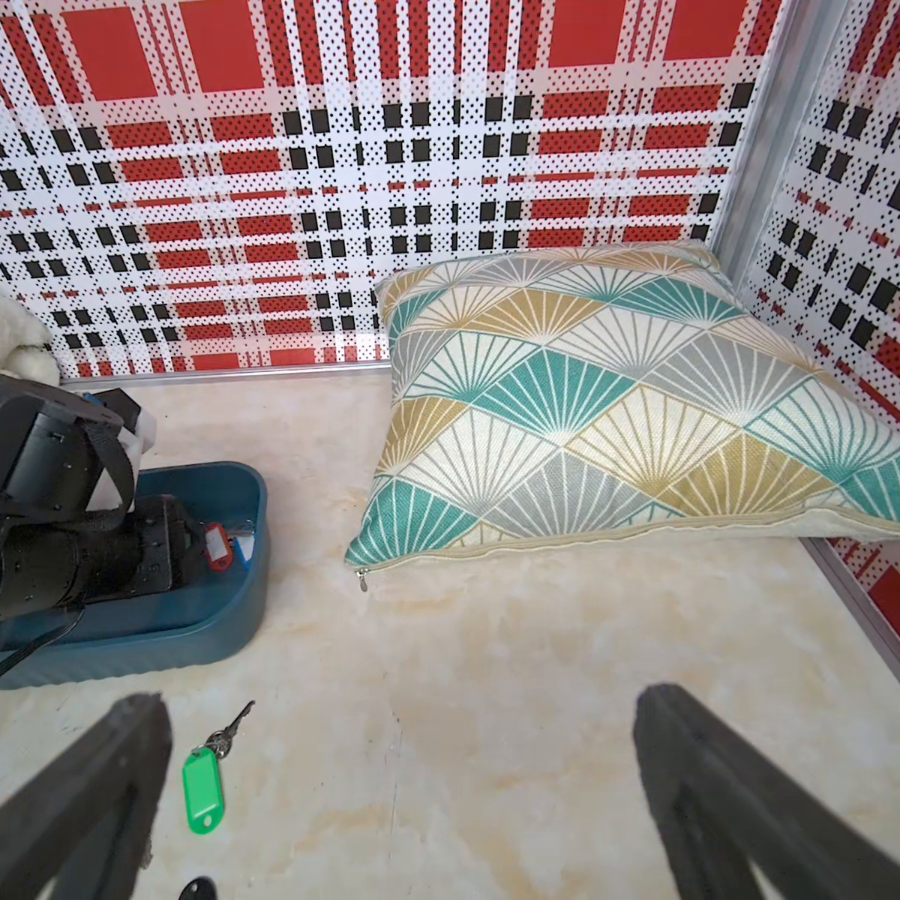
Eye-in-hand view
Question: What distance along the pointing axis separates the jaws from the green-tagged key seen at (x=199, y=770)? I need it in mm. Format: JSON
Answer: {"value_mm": 149}

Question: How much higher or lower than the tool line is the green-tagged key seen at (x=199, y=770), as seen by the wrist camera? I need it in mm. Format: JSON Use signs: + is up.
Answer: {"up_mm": -250}

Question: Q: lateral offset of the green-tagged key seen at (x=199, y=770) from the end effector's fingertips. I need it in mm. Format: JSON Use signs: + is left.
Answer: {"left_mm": 136}

